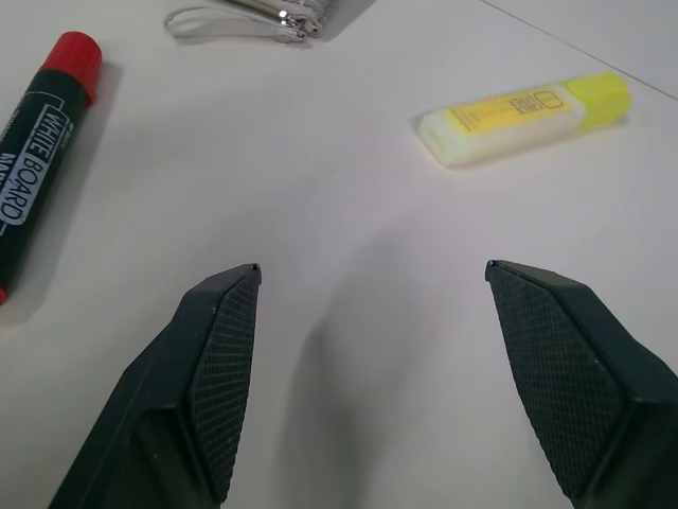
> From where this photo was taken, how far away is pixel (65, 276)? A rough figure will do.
124 millimetres
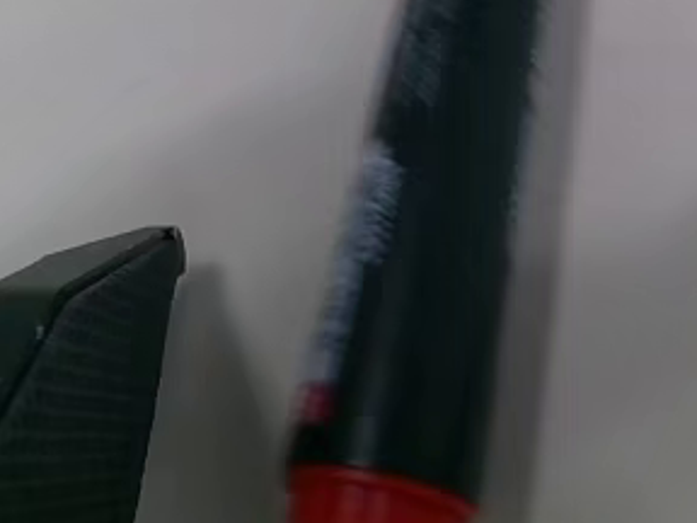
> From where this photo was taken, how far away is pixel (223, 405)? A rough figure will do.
99 millimetres
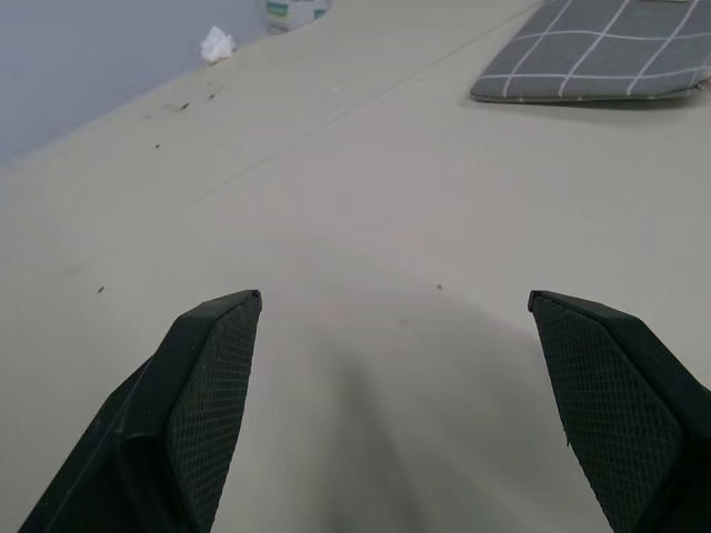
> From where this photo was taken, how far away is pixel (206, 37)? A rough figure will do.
591 millimetres
